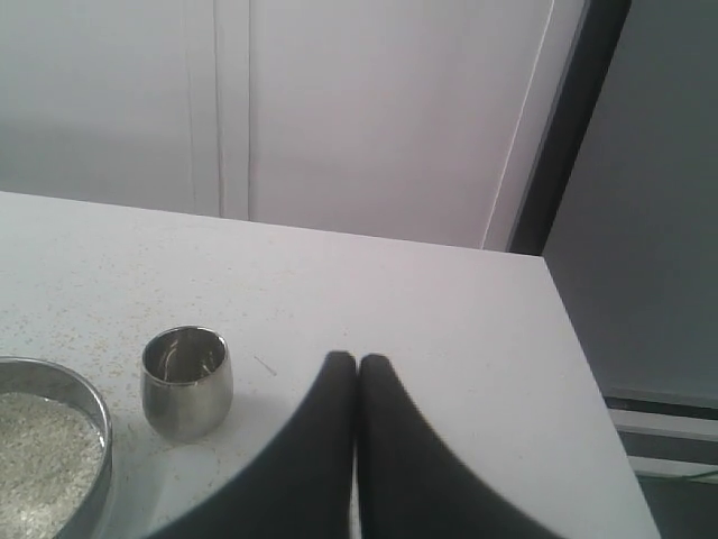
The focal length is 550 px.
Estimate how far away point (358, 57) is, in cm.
96.7
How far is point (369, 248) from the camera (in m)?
0.749
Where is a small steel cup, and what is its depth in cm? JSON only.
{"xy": [187, 384], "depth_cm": 42.5}
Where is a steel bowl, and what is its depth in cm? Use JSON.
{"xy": [24, 375], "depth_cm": 47.2}
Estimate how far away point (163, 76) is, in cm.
101.6
